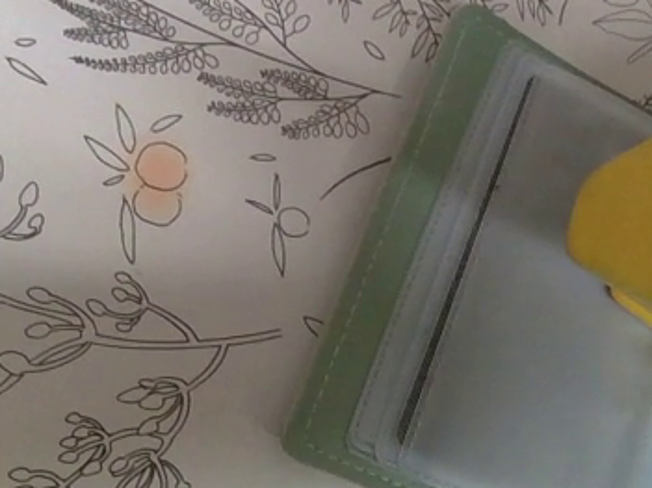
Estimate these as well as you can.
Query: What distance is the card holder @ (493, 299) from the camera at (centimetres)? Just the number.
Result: 15.8
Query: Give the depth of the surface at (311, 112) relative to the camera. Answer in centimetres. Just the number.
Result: 15.7
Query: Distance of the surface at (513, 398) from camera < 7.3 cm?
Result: No
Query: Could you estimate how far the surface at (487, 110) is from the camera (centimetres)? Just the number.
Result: 16.3
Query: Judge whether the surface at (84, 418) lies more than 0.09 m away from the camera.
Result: Yes
